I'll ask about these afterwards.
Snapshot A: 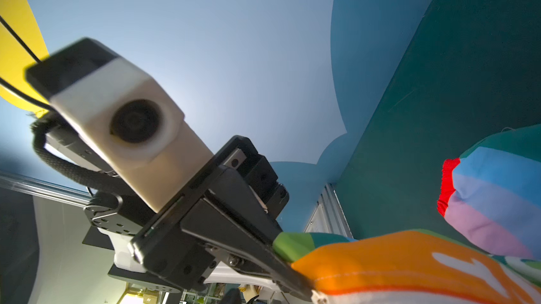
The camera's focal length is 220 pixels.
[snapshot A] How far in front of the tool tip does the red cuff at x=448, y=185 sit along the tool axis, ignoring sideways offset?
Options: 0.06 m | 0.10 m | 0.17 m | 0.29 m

0.17 m

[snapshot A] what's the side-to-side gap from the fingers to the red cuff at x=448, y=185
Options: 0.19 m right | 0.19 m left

0.19 m right

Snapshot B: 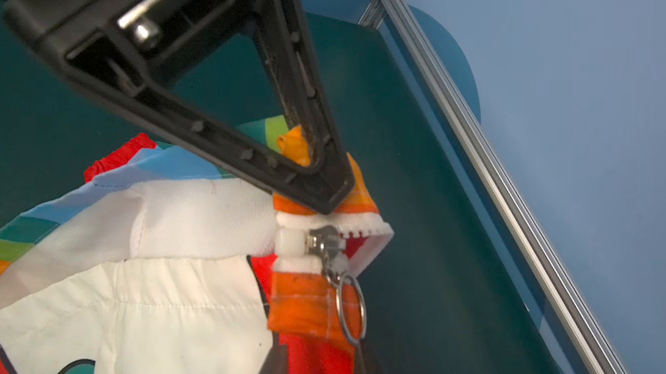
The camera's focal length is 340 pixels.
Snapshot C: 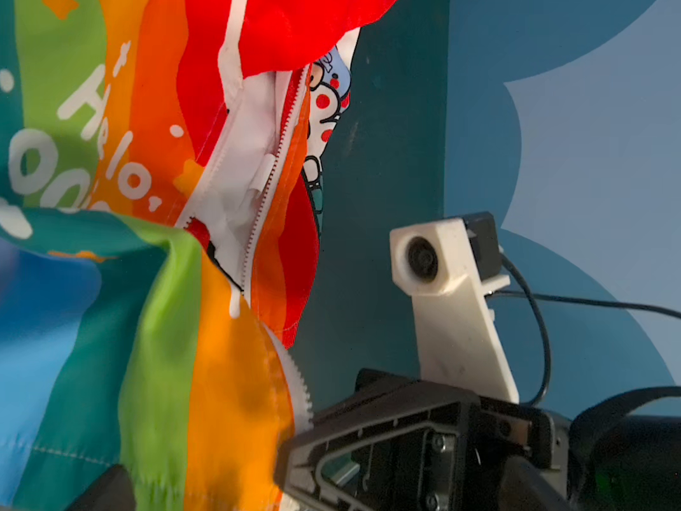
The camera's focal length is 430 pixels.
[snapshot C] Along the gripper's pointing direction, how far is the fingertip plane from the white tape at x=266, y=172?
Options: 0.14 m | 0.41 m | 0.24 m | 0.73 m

0.24 m

